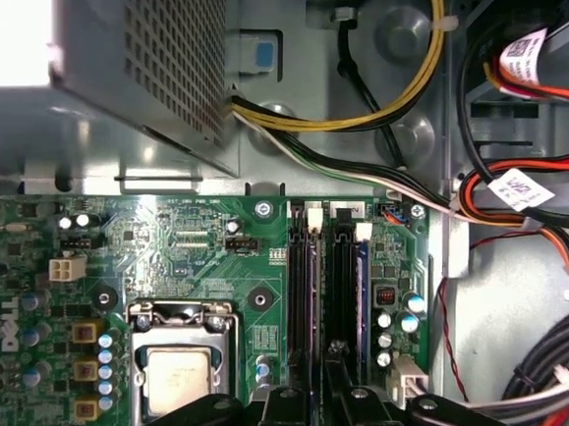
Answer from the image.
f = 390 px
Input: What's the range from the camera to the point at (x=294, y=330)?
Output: Around 17.0 cm
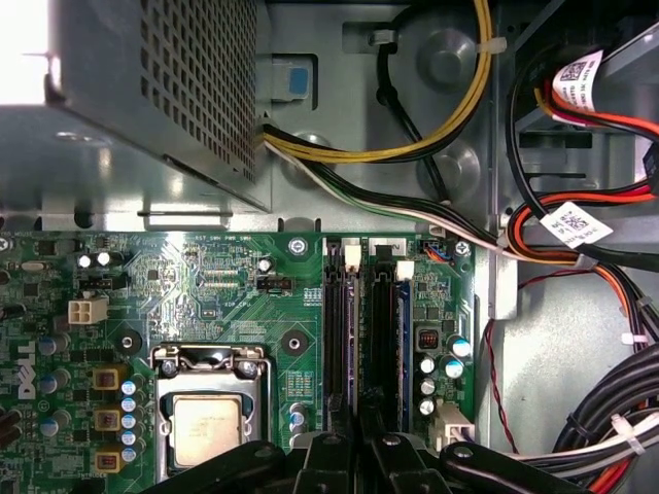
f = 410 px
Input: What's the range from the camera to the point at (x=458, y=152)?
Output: Around 18.9 cm
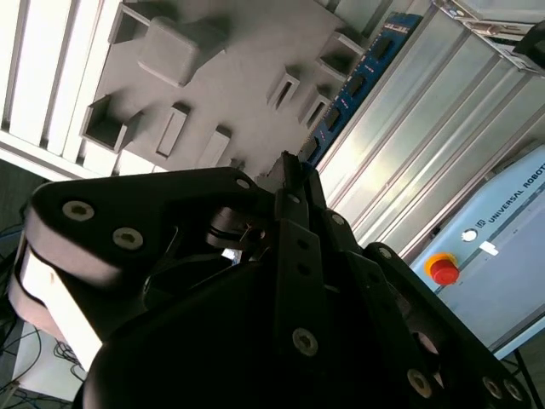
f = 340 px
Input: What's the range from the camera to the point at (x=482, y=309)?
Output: Around 44.3 cm
